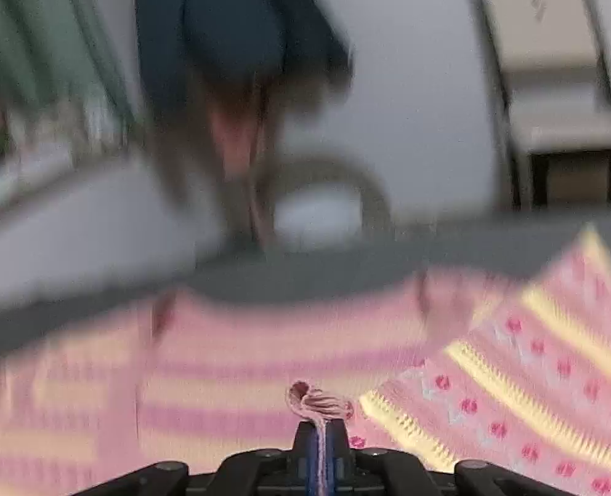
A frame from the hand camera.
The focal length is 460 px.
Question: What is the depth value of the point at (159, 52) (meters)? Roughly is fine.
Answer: 1.00 m

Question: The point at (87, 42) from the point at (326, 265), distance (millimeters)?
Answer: 1108 mm

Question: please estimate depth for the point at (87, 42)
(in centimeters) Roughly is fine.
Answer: 109 cm

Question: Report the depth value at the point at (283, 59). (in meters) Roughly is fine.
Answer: 1.20 m

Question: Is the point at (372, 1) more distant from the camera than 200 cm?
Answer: no

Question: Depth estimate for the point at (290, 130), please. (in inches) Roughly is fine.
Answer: 62 in

